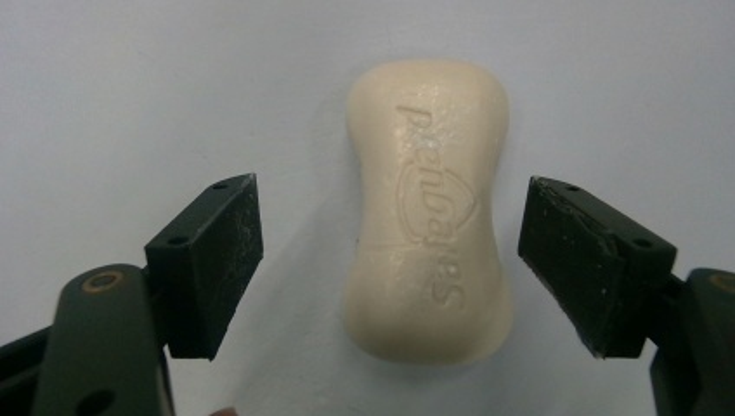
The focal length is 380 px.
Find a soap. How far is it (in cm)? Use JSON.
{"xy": [427, 293], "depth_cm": 10.5}
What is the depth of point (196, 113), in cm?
14.5
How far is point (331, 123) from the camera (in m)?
0.143
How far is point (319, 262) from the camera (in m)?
0.138
